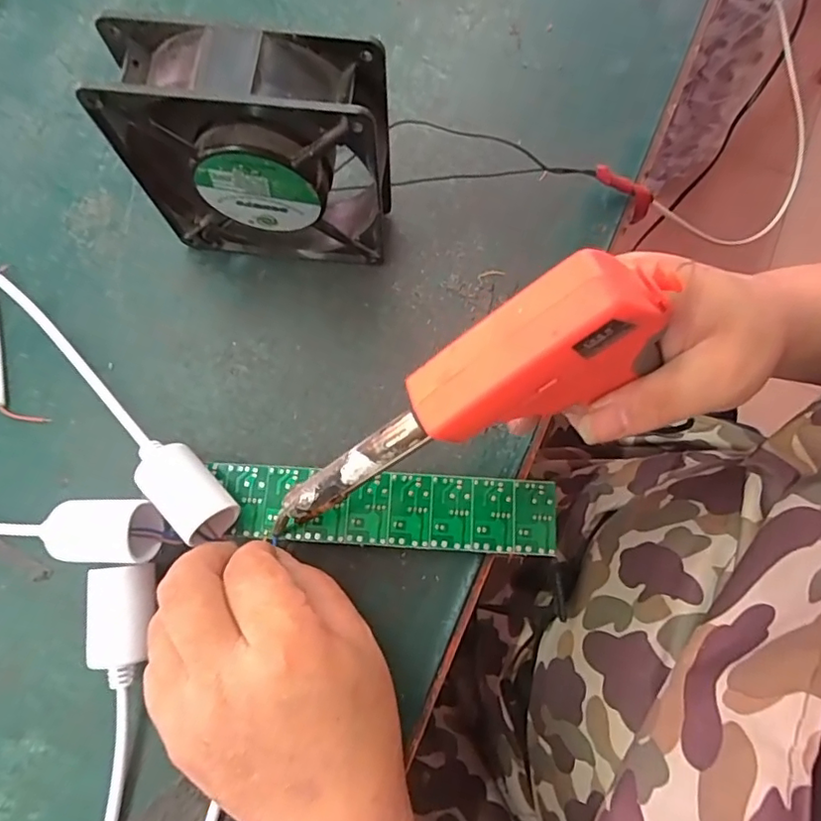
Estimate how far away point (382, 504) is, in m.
0.27
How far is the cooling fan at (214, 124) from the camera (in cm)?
27.7
